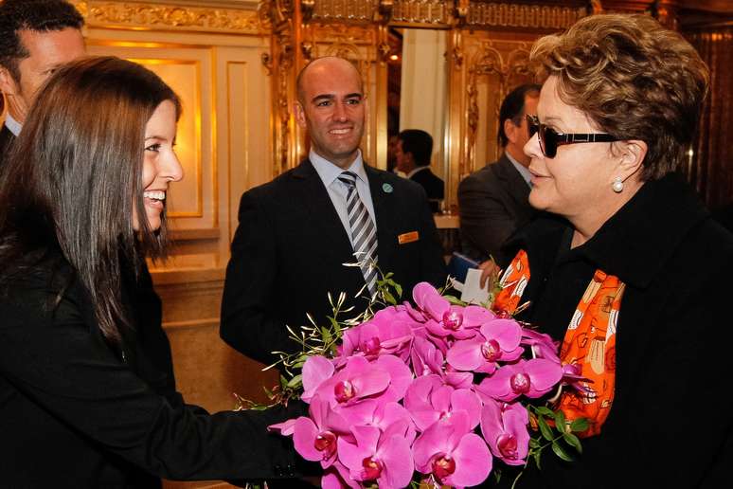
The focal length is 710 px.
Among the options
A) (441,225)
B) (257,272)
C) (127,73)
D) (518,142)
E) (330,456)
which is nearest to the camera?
(330,456)

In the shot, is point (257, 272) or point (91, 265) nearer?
point (91, 265)

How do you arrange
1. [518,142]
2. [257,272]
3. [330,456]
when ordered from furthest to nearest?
[518,142] → [257,272] → [330,456]

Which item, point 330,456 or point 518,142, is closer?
point 330,456

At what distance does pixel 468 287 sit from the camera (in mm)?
3023

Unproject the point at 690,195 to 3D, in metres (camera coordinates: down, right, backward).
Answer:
(-0.11, 0.70, -1.54)

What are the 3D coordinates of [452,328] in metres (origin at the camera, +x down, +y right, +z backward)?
(0.15, 0.15, -1.28)

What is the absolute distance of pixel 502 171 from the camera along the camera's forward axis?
341 centimetres

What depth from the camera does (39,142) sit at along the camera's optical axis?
54.4 inches

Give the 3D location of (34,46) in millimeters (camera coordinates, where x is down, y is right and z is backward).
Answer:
(-625, -1050, -2262)

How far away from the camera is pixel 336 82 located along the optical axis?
9.59 feet

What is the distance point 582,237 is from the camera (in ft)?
5.91

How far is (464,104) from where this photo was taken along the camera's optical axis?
20.0 ft

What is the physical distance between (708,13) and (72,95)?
7157mm

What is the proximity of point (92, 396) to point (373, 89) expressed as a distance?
5.08 m

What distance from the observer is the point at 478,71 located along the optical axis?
6.14 meters

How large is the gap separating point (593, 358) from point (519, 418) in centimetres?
36

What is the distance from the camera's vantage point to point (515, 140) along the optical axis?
136 inches

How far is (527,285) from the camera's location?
185 centimetres

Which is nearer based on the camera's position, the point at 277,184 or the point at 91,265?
the point at 91,265

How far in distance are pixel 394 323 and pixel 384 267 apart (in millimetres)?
1352

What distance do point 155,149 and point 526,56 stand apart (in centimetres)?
520

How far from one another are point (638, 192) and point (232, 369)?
10.9 feet
